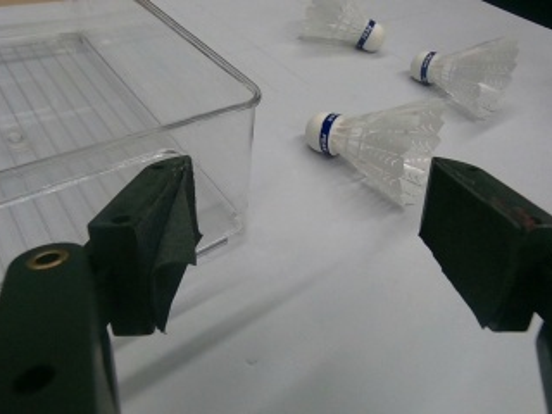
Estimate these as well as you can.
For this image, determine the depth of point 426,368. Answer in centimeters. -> Point 426,368 lies at roughly 15 centimeters from the camera.
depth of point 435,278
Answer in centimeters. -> Point 435,278 lies at roughly 18 centimeters from the camera.
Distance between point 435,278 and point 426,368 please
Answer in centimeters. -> Taking depth into account, point 435,278 and point 426,368 are 5 centimeters apart.
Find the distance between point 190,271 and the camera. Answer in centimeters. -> Seen from the camera, point 190,271 lies at a depth of 17 centimeters.
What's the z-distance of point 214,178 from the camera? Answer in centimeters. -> Measured from the camera, point 214,178 is 15 centimeters away.
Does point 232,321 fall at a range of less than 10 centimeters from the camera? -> no
